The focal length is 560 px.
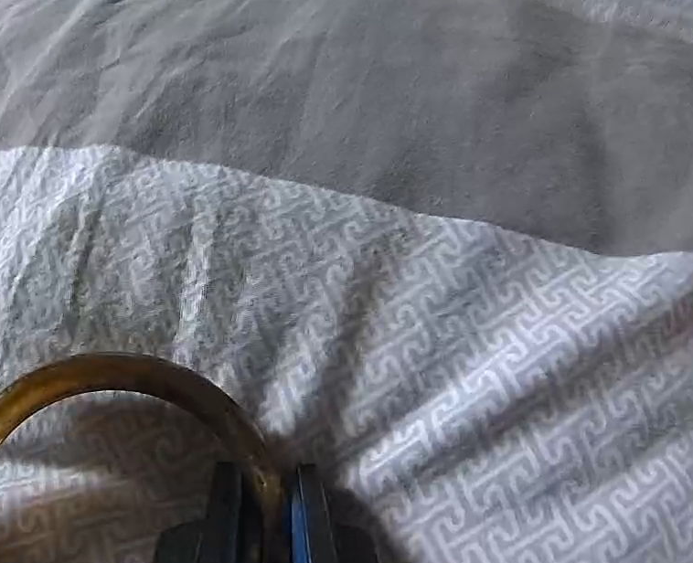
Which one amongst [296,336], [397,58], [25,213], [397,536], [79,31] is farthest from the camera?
[79,31]

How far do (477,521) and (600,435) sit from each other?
0.104 ft

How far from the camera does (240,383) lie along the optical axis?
0.114 m

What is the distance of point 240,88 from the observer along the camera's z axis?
17.9cm

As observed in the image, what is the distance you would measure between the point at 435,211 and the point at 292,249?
1.48 inches

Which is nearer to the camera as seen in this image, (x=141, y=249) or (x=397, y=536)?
(x=397, y=536)

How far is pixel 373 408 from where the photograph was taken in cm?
11.1

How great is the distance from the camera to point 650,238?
0.135 m

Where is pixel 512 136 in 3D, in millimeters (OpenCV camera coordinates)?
(50, -44, 161)

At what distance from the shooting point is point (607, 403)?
0.108 metres

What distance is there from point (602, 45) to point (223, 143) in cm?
16.0

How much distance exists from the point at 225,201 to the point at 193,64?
0.262ft

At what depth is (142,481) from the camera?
10.2 cm

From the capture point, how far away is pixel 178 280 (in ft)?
0.423

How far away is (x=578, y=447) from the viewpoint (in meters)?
0.104

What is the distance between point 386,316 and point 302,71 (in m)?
0.104

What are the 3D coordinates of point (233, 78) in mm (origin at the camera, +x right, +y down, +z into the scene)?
(-37, -71, 184)

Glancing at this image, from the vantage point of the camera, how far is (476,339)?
4.68 inches

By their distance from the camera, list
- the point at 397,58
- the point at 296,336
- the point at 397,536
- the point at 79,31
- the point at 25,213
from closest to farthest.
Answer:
the point at 397,536 < the point at 296,336 < the point at 25,213 < the point at 397,58 < the point at 79,31

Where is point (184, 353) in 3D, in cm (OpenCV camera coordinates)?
(-3.5, 1.5, 11.8)

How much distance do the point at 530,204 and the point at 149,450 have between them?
11.1cm

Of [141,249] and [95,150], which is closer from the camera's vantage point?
[141,249]

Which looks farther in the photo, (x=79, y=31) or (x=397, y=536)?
(x=79, y=31)
